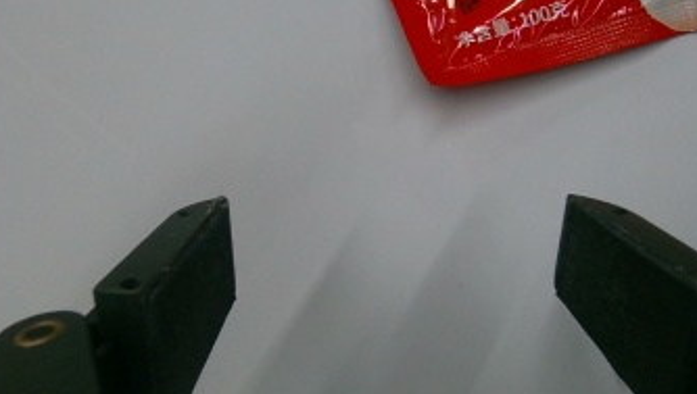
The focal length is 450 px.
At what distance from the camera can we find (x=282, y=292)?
13.5cm

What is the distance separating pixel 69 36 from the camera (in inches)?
8.08

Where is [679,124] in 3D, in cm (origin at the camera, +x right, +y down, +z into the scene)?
(10.2, -2.2, 13.8)

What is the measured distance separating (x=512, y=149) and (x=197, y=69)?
12.5cm

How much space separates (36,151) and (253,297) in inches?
4.46

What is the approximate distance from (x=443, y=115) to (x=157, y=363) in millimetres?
118

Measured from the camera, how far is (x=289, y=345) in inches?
5.03

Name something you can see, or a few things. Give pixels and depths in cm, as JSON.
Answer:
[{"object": "packet", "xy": [574, 1], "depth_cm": 14.8}]

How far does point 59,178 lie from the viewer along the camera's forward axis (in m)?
0.169

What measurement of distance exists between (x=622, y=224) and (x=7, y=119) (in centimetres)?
22.2

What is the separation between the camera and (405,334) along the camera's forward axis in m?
0.124

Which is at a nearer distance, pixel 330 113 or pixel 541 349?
pixel 541 349

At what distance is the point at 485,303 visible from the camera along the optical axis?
0.124 meters

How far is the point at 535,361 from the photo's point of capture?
11.6 cm

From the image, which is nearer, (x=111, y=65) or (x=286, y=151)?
(x=286, y=151)

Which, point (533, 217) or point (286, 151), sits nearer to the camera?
point (533, 217)

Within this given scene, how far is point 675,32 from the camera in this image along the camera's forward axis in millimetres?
149

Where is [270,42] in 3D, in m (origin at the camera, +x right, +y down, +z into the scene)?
(-0.031, -0.062, 0.182)
